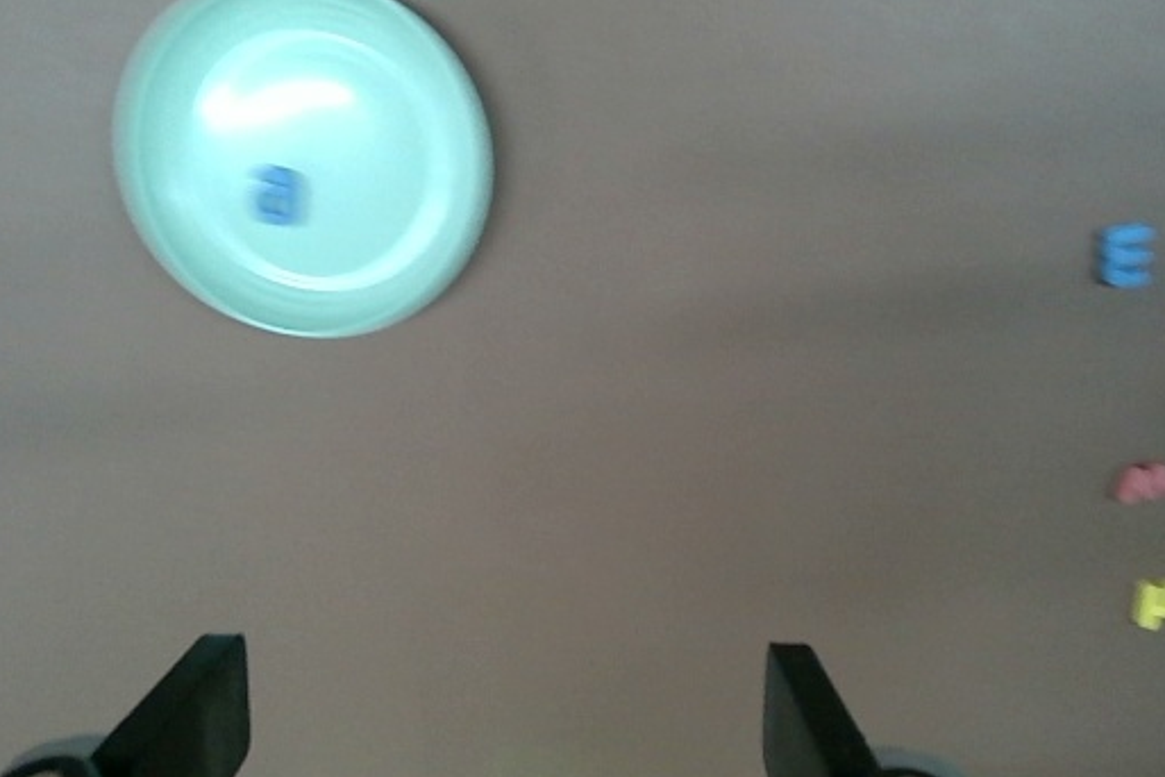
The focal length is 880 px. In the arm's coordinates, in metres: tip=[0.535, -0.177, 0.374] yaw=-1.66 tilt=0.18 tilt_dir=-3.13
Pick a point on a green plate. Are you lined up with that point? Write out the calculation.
Green plate: pixel (300, 139)
Spot straight below the gripper: (534, 291)
Error right in the image ≈ -0.131 m
Error up in the image ≈ 0.093 m
Image right, in the arm's axes = (cos(yaw), sin(yaw)) = (cos(-1.66), sin(-1.66)) = (-0.089, -0.996)
Image up, in the arm's axes = (-sin(yaw), cos(yaw)) = (0.996, -0.089)
Move = error right × image right + error up × image up = -0.131 × (-0.089, -0.996) + 0.093 × (0.996, -0.089) = (0.104, 0.122) m
New position = tip + move = (0.535, -0.177) + (0.104, 0.122) = (0.639, -0.055) m
Distance to move = √(0.104² + 0.122²) = 0.160 m
Lined up (within 0.02 m)? 0.160 ≥ 0.02, so no
